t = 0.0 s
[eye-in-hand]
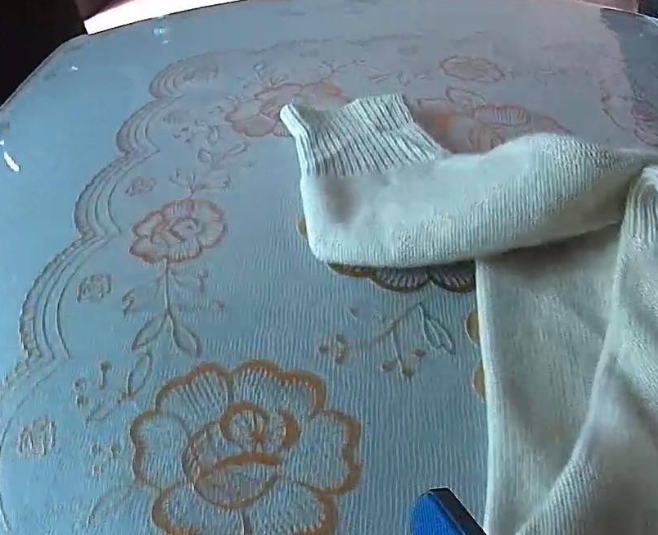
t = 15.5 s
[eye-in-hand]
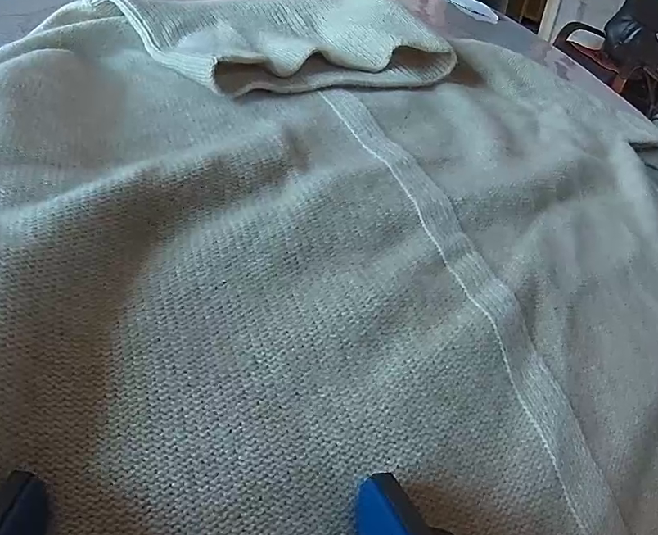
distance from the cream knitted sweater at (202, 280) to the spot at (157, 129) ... 109 millimetres
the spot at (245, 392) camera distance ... 137 millimetres
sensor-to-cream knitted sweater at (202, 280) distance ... 164 millimetres
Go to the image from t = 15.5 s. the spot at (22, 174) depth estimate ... 163 millimetres
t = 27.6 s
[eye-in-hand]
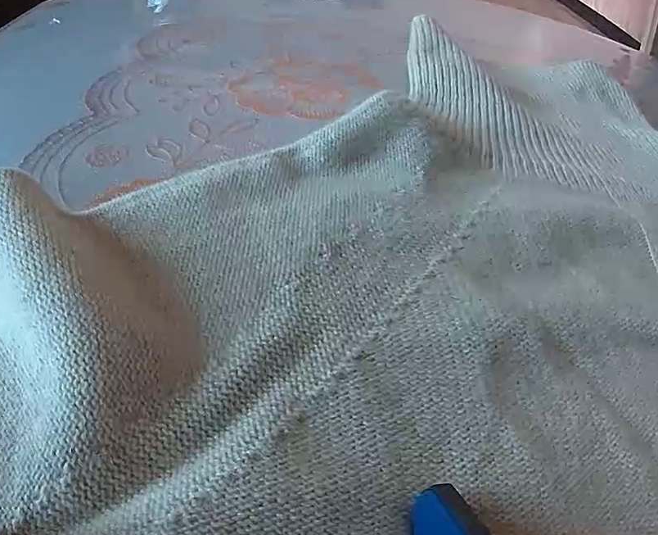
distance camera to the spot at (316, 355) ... 149 millimetres
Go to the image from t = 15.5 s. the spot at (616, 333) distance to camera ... 195 millimetres
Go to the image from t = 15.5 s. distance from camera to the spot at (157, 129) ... 234 millimetres
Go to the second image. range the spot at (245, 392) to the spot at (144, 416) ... 29 millimetres
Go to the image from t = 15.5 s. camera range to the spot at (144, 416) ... 123 millimetres
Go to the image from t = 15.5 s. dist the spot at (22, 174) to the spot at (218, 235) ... 79 millimetres
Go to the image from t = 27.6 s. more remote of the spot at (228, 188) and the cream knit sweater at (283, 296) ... the spot at (228, 188)
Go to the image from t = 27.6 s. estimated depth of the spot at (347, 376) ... 144 millimetres
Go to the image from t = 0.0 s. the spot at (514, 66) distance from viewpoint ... 397 millimetres
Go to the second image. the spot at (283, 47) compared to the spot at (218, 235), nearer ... the spot at (218, 235)
